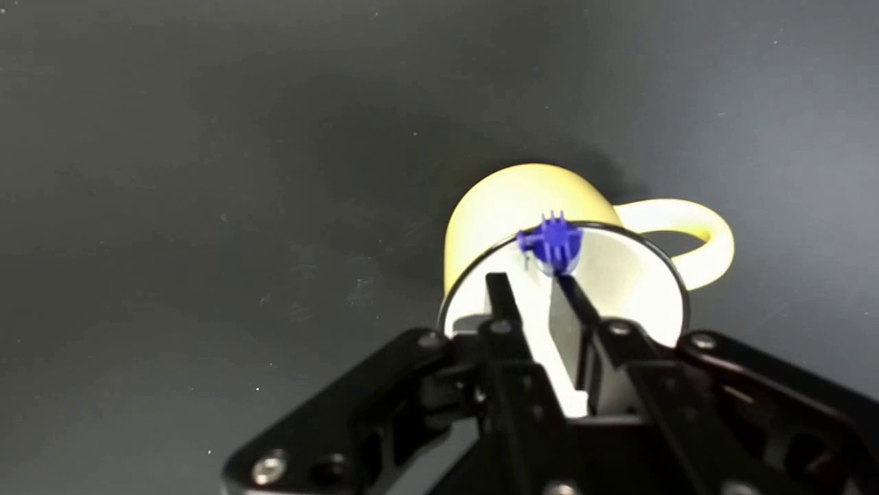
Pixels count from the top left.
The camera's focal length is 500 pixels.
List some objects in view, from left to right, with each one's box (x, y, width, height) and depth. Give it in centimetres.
1. yellow mug: [444, 164, 290, 132], 20.6 cm
2. blue plastic part: [516, 212, 67, 64], 15.9 cm

